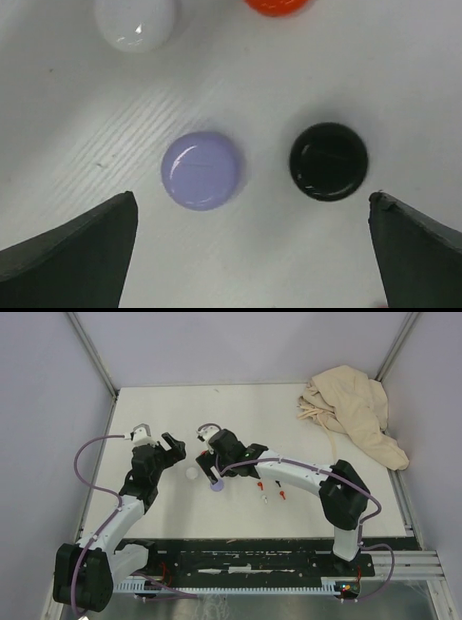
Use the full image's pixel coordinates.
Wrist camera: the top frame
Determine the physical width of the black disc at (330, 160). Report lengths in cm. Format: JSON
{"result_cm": 4.7}
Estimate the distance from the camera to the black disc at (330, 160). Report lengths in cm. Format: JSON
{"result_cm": 24.7}
